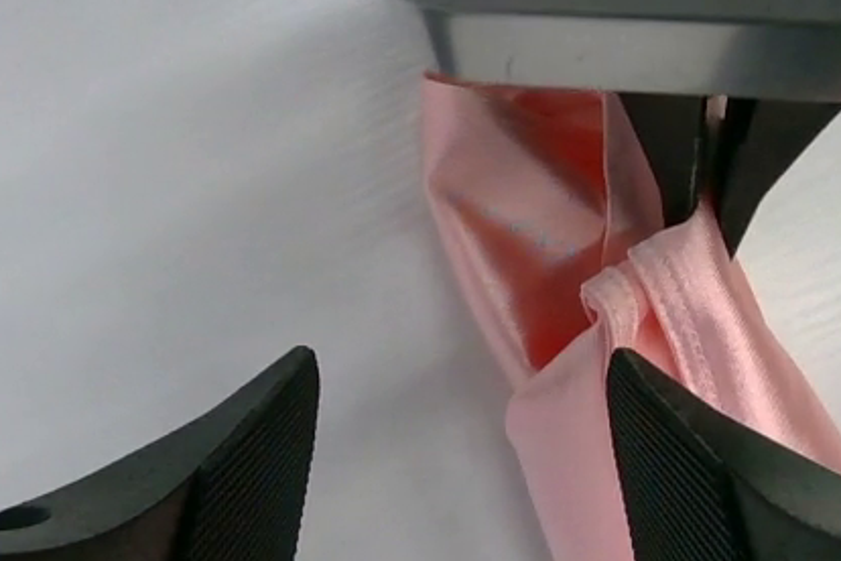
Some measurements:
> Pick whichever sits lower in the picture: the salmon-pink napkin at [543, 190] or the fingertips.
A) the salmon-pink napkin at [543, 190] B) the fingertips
B)
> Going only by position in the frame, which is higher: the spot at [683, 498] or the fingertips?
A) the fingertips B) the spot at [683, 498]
A)
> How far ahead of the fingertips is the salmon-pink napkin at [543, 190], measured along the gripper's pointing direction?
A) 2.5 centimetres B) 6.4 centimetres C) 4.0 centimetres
B)
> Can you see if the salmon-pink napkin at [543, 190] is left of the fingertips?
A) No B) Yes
A)
